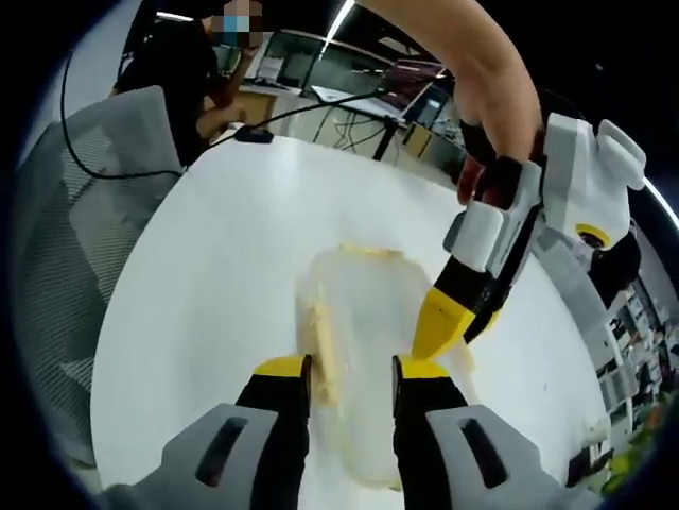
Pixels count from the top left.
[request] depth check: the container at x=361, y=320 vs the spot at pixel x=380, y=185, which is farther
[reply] I'd go with the spot at pixel x=380, y=185.
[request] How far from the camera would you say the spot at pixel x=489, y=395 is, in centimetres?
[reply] I'd estimate 20.2 centimetres.
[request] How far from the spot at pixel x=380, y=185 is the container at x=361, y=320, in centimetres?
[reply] Best guess: 36.5 centimetres.
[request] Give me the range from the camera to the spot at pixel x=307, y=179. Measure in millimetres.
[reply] Close to 397 millimetres.
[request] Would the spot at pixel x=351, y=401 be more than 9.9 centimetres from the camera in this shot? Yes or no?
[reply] Yes.
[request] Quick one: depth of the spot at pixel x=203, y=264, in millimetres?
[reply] Looks like 197 millimetres.
